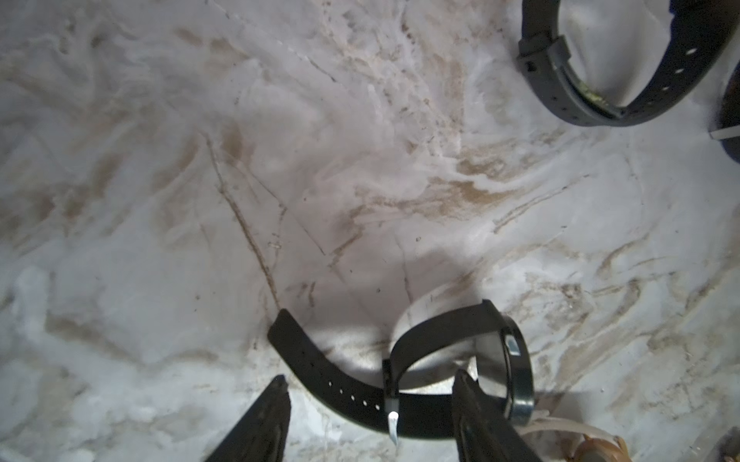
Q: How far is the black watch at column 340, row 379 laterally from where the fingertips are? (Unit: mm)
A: Estimate: 12 mm left.
